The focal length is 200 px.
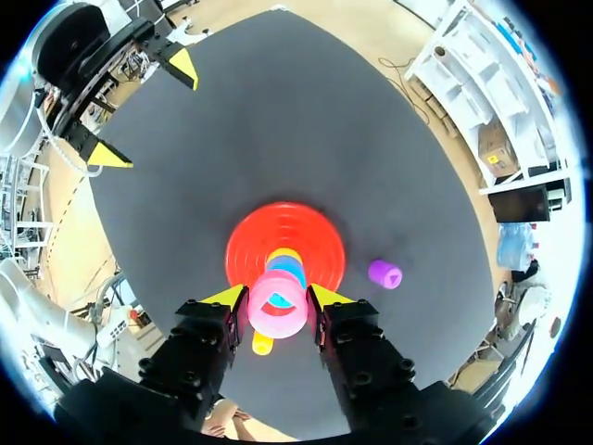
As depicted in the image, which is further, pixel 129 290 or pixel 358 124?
pixel 129 290

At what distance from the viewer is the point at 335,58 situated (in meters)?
0.291

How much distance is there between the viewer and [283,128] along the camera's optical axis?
28.9 centimetres

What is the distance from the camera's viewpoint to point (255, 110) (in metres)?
0.290

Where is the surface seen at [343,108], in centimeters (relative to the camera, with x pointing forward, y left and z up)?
(28.8, -10.0, 18.6)

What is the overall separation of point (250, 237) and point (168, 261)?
0.531 ft

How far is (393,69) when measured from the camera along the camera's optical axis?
1.036 metres

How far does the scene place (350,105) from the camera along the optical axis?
0.946 feet

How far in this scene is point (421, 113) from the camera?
1020 millimetres

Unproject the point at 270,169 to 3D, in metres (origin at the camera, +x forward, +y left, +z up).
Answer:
(0.287, 0.022, 0.071)

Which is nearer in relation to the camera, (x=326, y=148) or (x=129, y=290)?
(x=326, y=148)

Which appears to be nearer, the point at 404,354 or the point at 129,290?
the point at 404,354

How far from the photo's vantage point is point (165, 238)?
287mm

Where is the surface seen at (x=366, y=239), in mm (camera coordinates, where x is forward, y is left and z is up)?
(283, -126, -36)

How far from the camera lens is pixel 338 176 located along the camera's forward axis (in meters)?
0.286

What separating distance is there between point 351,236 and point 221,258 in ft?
0.654

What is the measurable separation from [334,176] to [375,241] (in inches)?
4.74

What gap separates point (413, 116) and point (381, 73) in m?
0.114

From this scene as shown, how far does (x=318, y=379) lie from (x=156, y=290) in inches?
13.79

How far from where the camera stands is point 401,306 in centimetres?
27.9

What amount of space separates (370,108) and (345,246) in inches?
9.71

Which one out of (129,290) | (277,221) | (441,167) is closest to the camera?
(277,221)

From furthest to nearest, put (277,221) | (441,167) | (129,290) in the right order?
(129,290)
(441,167)
(277,221)
